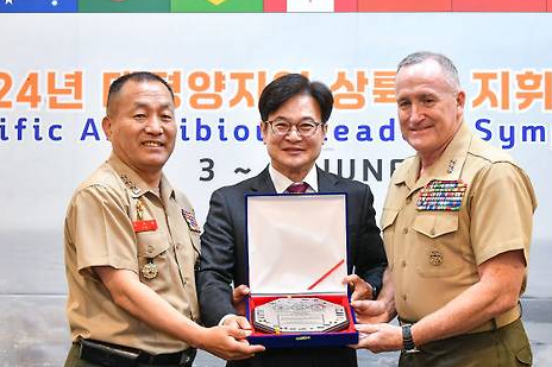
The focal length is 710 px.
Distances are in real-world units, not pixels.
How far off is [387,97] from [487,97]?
0.52 metres

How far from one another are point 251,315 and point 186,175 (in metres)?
1.68

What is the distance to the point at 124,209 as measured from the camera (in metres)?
2.29

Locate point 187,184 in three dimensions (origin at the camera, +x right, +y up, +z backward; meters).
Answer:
(-0.46, -0.01, -3.72)

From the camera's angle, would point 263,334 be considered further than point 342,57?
No

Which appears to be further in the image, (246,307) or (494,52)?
(494,52)

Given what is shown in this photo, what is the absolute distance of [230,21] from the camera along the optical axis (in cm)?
370

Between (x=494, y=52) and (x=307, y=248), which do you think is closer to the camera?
(x=307, y=248)

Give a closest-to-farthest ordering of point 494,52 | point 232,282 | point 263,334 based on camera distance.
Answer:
point 263,334 → point 232,282 → point 494,52

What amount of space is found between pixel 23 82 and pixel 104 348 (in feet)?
6.48

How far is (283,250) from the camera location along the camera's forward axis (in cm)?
225

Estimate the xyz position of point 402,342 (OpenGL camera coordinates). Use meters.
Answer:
(0.39, -0.49, -2.15)

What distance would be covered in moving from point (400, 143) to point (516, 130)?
1.99ft

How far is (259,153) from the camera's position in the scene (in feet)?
12.2

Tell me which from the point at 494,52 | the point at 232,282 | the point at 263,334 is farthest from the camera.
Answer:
the point at 494,52

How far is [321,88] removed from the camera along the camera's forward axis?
2.34 metres

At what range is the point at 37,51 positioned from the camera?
3.74 meters

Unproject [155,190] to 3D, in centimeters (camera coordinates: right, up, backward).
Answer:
(-42, -3, -246)

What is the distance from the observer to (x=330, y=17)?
12.0 ft

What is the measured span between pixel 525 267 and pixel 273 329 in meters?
0.82

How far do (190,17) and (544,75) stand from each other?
1858mm

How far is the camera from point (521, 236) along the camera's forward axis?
2128 mm

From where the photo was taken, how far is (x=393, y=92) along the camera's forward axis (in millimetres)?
3679
